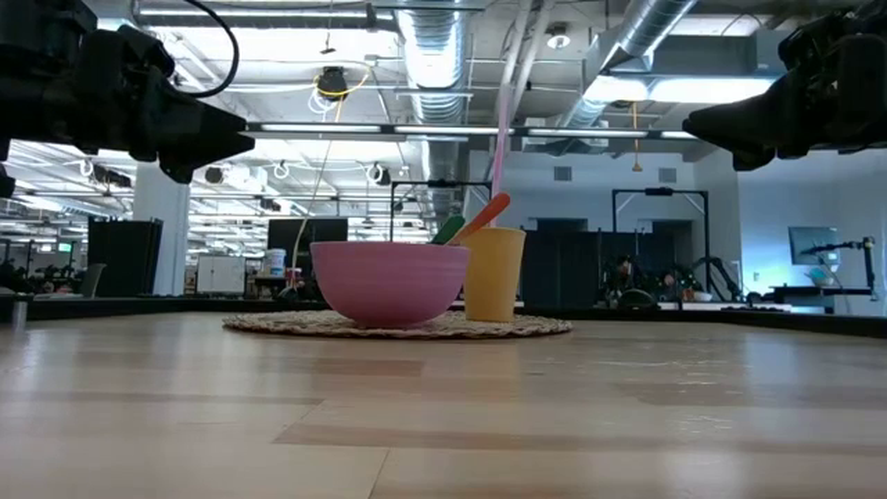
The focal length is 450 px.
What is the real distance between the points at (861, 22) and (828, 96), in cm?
7.6
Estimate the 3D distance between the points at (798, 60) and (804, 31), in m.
0.03
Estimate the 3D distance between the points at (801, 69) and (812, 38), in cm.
3.5
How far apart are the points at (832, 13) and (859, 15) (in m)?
0.02
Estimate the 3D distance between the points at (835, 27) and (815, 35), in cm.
1.6
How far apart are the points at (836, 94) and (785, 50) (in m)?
0.13
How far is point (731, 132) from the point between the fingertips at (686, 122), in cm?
3.9
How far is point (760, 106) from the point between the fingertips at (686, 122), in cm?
5.6
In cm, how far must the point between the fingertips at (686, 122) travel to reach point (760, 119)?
5.6
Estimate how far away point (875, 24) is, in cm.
34.8
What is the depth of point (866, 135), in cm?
36.8
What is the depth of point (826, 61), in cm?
33.6
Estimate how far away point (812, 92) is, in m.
0.35
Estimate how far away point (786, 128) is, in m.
0.36
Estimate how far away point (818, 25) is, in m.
0.37
